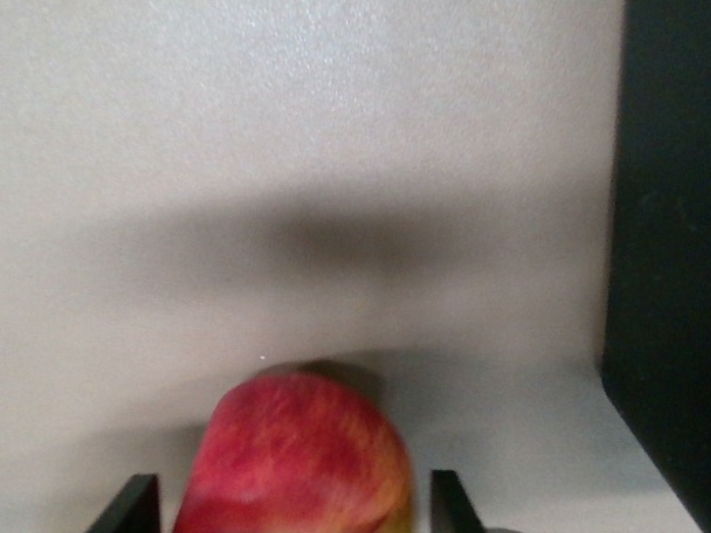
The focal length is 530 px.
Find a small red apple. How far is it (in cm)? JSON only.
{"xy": [296, 515], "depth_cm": 12.3}
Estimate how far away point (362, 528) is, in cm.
12.6
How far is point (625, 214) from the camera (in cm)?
15.4
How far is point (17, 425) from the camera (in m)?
0.19
